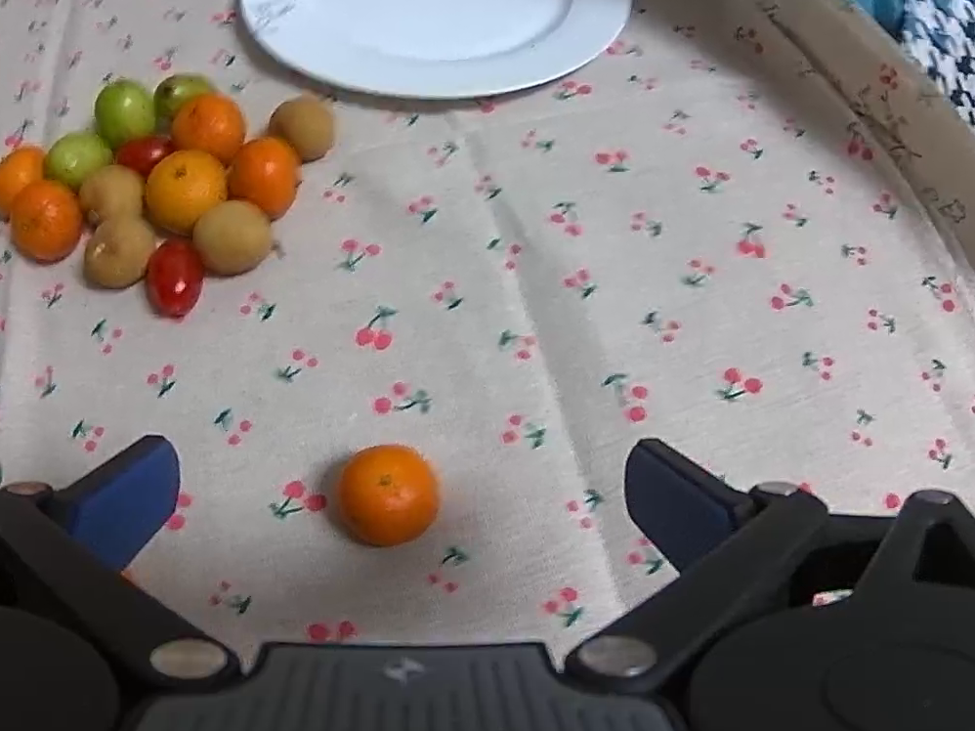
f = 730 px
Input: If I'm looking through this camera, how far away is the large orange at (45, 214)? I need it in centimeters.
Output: It's roughly 26.7 centimeters from the lens.
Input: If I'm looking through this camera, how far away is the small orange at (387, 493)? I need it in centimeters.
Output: It's roughly 19.9 centimeters from the lens.
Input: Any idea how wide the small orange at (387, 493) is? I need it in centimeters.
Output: Probably around 2.9 centimeters.
